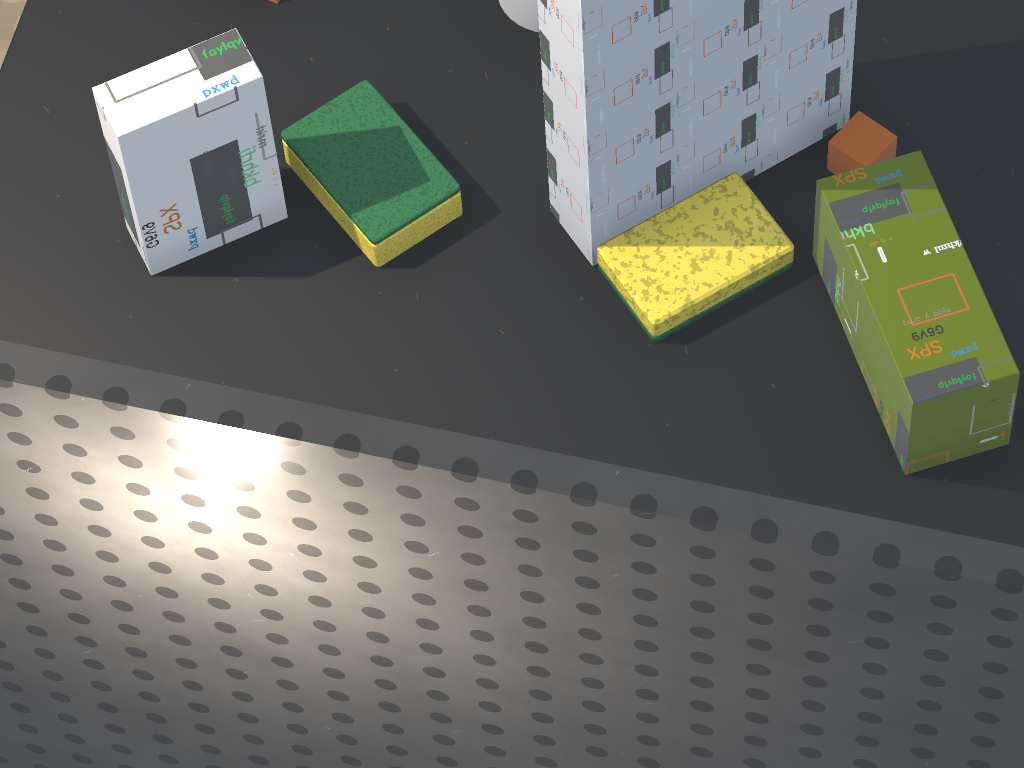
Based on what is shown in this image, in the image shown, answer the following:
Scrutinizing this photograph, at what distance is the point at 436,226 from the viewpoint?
2.36m

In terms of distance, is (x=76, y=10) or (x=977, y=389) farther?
(x=76, y=10)

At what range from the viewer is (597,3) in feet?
6.92

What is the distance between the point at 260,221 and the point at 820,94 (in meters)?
0.37

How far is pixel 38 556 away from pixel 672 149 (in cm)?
61.2

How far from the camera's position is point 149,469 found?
1.72 metres

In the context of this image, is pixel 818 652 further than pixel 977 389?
No

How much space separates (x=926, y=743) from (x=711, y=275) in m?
0.60

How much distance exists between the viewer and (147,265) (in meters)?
2.36

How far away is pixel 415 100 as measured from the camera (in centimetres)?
242.1

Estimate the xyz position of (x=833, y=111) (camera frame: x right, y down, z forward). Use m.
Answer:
(0.209, -0.177, 2.371)

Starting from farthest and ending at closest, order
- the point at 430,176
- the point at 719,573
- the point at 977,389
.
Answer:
the point at 430,176, the point at 977,389, the point at 719,573

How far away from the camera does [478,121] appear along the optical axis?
7.909 ft

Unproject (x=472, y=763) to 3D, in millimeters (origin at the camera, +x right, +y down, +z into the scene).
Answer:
(-21, 200, 1929)

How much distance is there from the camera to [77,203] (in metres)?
2.39

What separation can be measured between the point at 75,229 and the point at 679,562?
0.82 metres

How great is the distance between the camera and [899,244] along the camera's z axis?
224.4 centimetres
